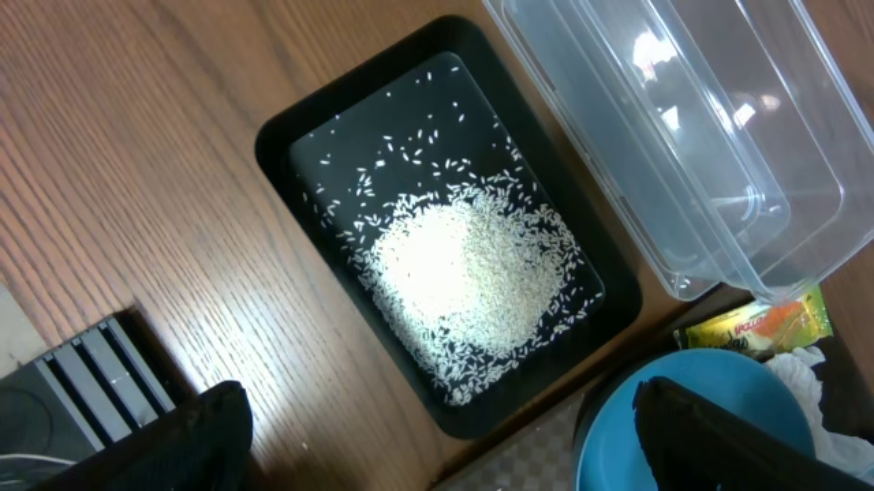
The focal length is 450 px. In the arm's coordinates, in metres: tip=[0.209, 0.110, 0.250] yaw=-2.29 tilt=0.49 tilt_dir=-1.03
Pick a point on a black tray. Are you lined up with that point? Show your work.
Black tray: at (451, 34)
Spot straight below the gripper: (385, 292)
Gap right in the picture: about 0.047 m
Gap up in the picture: about 0.202 m
Picture right, in the arm's axes = (cos(yaw), sin(yaw)) = (cos(-2.29), sin(-2.29)) = (-0.659, -0.752)
Picture up, in the arm's axes = (-sin(yaw), cos(yaw)) = (0.752, -0.659)
Move = gap right * picture right + gap up * picture up = 0.047 * (-0.659, -0.752) + 0.202 * (0.752, -0.659) = (0.121, -0.168) m
New position = tip + move = (0.209, 0.110) + (0.121, -0.168) = (0.330, -0.058) m
Distance to move = sqrt(0.121^2 + (-0.168)^2) = 0.207 m
Lined up (within 0.02 m)? 0.207 >= 0.02, so no
